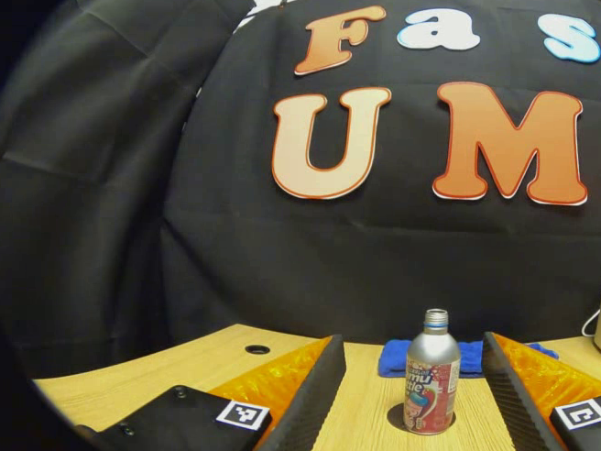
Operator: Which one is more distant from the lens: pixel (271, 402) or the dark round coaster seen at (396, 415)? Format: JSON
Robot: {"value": "dark round coaster seen at (396, 415)"}
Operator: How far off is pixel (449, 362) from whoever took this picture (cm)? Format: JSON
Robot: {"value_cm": 23.4}
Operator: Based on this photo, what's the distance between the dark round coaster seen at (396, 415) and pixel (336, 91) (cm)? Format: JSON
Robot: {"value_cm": 77.2}
